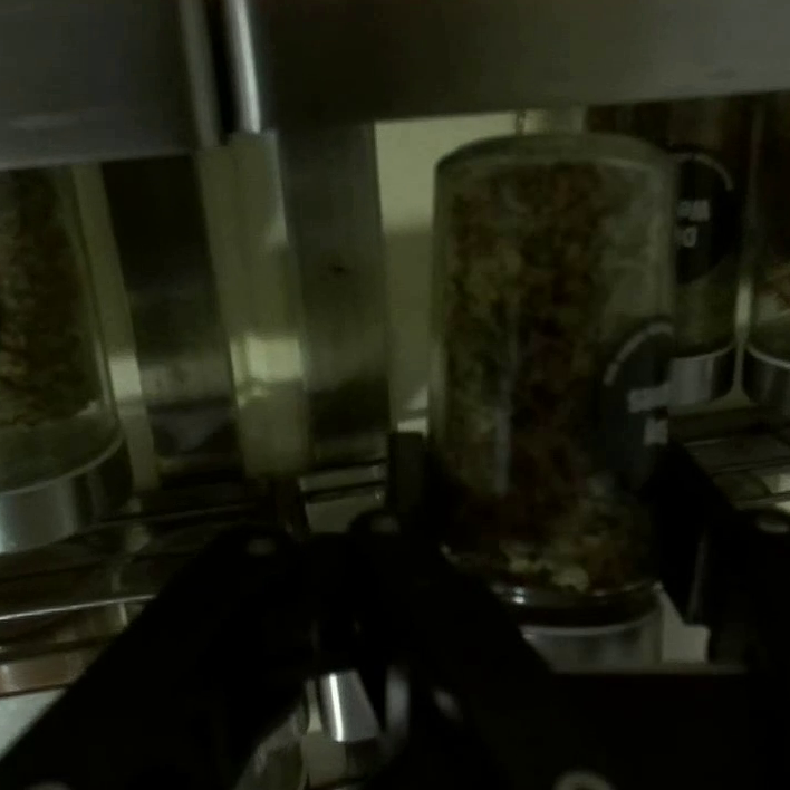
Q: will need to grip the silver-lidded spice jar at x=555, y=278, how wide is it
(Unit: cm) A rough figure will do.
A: 4 centimetres.
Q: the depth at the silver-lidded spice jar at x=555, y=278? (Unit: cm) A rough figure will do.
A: 14 centimetres.
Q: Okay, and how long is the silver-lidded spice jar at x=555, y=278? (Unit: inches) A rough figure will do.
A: 3 inches.
